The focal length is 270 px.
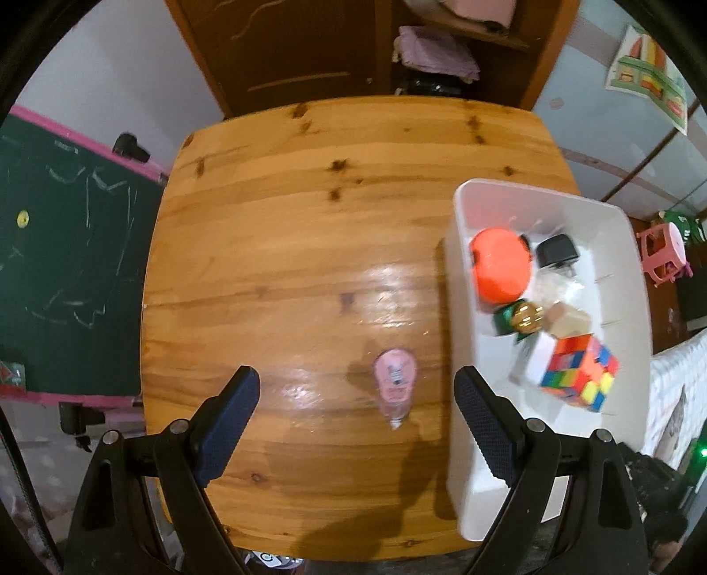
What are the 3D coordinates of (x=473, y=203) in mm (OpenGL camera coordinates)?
(114, 89, -232)

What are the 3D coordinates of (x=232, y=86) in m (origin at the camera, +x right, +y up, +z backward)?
(-0.620, 1.068, -0.976)

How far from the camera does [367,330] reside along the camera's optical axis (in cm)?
27.0

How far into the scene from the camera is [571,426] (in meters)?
0.22

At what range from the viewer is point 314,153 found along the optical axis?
32.6 centimetres

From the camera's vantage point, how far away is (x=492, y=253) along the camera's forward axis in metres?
0.23

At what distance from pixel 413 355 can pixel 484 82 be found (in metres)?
0.97

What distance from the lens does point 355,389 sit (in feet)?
0.84

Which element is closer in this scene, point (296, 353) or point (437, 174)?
point (296, 353)

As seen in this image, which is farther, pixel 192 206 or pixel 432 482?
pixel 192 206

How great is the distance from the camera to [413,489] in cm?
22.8

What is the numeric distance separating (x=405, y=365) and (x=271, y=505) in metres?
0.22

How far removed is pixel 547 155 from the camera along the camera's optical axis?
31.1cm

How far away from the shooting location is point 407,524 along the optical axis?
0.22 metres

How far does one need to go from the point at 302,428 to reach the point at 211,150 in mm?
417

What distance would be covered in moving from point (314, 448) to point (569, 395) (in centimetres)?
25.0

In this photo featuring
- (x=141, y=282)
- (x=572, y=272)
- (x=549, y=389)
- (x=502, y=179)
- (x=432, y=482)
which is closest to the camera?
(x=549, y=389)

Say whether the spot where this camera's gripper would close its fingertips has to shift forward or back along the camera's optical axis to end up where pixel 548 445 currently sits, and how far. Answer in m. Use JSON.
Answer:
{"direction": "back", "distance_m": 0.074}

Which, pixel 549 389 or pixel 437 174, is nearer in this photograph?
pixel 549 389

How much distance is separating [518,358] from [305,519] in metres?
0.29

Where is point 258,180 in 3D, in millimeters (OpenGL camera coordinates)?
(-127, 153, -322)

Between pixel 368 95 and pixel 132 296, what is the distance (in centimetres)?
136.2

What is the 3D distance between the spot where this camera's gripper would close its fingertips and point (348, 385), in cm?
13.9

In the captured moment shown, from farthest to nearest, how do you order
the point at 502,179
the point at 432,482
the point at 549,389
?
1. the point at 502,179
2. the point at 432,482
3. the point at 549,389

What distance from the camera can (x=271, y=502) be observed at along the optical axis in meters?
0.23

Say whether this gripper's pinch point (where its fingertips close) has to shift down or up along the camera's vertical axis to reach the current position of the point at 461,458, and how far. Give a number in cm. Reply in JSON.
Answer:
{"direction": "down", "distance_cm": 10.7}

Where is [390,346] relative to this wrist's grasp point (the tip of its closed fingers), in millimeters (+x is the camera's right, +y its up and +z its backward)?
(36, -16, -134)
